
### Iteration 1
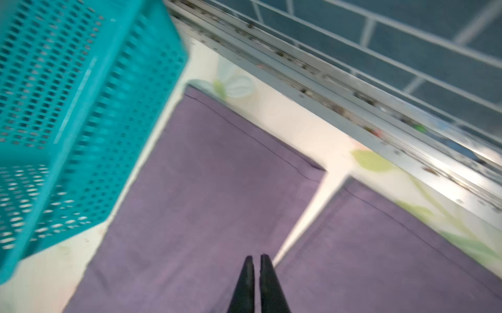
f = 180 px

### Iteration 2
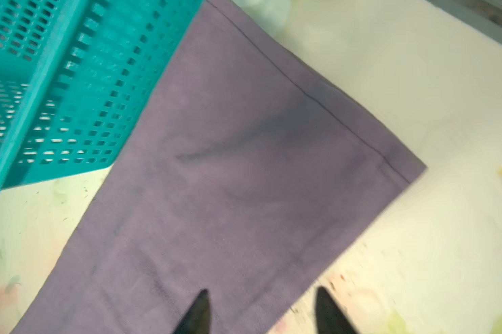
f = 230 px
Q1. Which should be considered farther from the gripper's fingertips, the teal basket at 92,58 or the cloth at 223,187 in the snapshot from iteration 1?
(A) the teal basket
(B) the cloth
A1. (A)

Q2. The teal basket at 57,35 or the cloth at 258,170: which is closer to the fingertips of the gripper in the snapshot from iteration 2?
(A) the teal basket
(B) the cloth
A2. (B)

